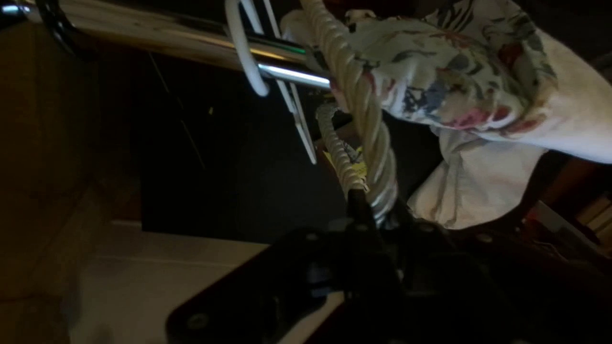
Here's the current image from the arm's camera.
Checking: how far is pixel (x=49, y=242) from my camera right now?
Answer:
Approx. 64.7 cm
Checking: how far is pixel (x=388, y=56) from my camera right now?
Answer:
Approx. 21.4 cm
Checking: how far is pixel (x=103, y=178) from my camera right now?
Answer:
Approx. 80.3 cm
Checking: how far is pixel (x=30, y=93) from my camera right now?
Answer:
Approx. 56.4 cm
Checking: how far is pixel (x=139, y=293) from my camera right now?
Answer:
Approx. 107.4 cm
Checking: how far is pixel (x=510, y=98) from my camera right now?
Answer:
Approx. 21.7 cm
